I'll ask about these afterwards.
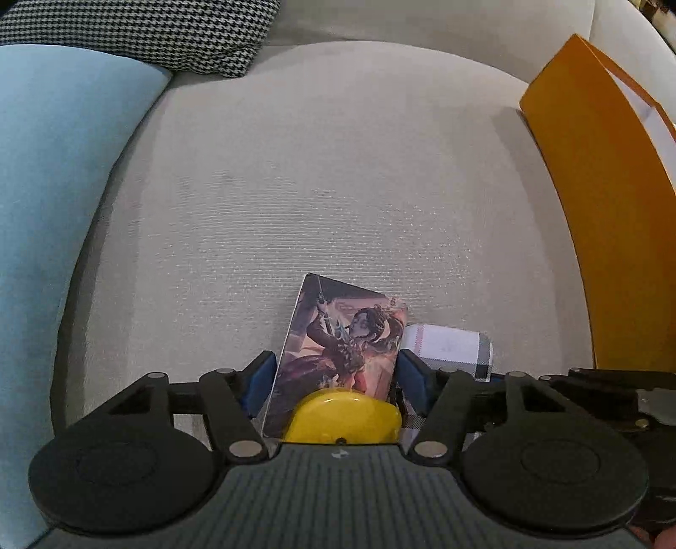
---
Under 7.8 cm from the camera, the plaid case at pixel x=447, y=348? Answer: No.
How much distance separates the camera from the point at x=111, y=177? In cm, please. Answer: 19.0
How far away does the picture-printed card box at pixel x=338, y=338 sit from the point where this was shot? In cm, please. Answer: 14.2
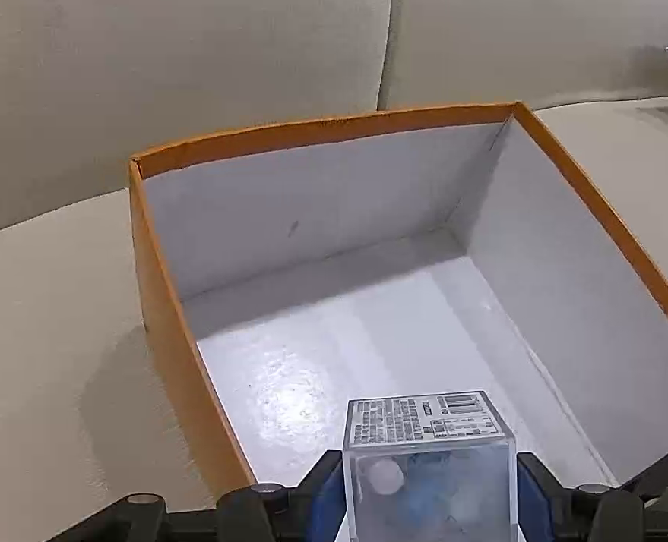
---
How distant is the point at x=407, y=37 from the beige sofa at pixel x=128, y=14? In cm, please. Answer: 24.3
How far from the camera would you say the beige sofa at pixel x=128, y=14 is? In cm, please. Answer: 34.7
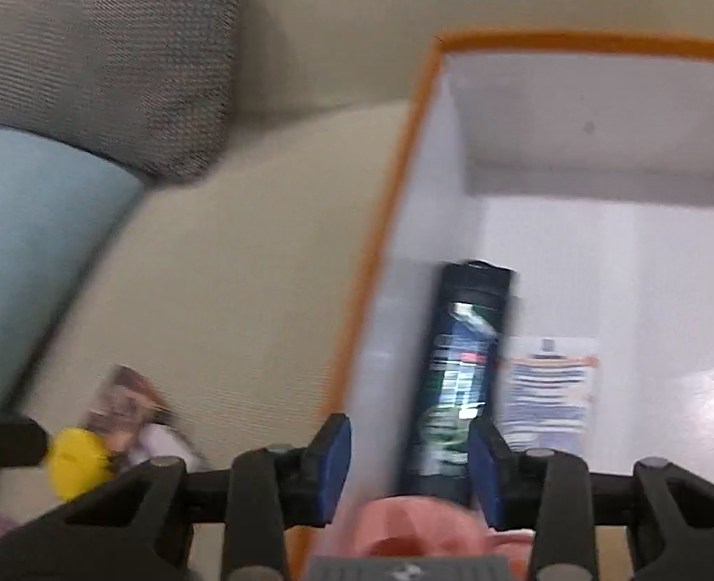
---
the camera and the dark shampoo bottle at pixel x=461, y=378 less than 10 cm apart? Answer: No.
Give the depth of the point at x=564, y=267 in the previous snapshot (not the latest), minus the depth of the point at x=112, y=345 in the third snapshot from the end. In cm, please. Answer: 15.1
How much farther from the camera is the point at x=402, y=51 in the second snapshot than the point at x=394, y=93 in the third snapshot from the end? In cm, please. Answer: 22.5
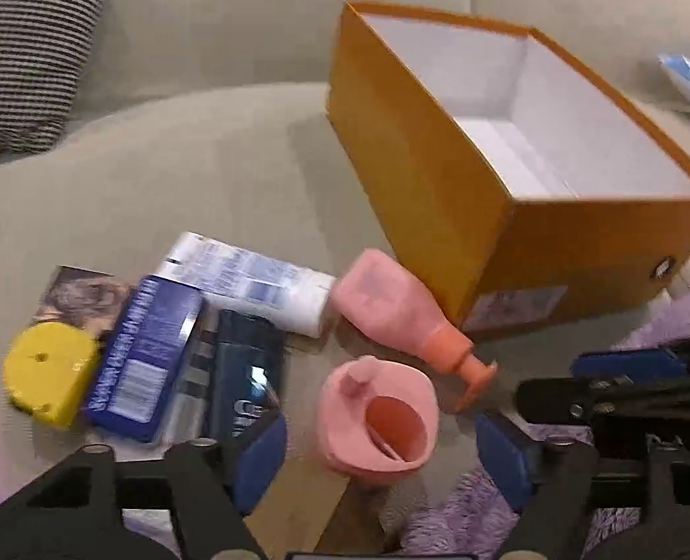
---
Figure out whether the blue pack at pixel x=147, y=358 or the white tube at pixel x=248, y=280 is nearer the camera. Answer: blue pack
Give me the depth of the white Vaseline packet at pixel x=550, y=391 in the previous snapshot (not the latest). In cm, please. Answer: 25.9
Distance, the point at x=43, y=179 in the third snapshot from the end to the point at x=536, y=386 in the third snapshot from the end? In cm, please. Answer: 35.9
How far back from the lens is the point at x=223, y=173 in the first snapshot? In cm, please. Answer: 20.2
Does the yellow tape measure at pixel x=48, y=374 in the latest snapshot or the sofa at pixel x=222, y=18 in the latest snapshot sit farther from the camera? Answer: sofa
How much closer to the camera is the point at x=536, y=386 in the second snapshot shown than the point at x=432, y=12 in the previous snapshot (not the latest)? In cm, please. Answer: 8.4
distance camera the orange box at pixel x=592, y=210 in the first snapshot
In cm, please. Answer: 19.7
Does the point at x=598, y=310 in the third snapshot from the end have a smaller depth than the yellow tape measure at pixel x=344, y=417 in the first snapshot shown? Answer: No.
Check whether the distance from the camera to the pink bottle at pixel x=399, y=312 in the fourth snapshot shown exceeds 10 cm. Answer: Yes.
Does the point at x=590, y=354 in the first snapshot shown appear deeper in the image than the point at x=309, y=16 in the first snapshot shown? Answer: No.
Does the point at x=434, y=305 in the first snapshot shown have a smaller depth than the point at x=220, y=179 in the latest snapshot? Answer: Yes.
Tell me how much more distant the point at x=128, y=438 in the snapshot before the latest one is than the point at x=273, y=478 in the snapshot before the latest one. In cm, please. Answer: 23.6
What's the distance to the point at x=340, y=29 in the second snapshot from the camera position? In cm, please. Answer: 43.8
